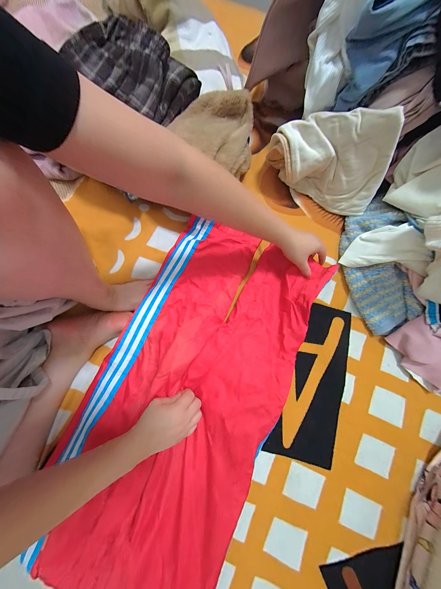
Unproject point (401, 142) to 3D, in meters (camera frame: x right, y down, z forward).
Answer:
(0.367, -0.307, 0.377)

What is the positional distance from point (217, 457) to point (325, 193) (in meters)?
0.627

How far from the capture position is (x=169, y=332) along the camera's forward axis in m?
0.410

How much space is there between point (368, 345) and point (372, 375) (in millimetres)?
62

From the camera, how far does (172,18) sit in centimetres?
49.0

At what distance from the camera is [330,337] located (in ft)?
1.363

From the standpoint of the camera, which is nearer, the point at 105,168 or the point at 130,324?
the point at 105,168

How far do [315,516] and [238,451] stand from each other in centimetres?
19.4

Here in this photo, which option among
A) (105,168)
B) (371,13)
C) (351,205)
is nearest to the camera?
(105,168)

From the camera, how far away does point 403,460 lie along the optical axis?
0.364m

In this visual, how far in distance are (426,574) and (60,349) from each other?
2.487ft

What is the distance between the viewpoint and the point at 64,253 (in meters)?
0.228

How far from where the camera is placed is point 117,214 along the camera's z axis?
1.546ft

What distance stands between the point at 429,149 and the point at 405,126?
0.212ft

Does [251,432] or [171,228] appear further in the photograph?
[171,228]

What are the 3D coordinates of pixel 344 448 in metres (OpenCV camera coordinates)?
(0.246, 0.305, 0.368)

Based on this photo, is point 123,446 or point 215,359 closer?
point 123,446

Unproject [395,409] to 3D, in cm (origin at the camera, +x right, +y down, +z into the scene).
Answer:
(36.0, 23.5, 38.2)

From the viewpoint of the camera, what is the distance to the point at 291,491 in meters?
0.353

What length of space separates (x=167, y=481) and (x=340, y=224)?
66.1 cm

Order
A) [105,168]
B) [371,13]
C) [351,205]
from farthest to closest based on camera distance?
[351,205] > [371,13] > [105,168]

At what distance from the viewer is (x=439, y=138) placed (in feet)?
1.162

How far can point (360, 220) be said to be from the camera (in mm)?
430
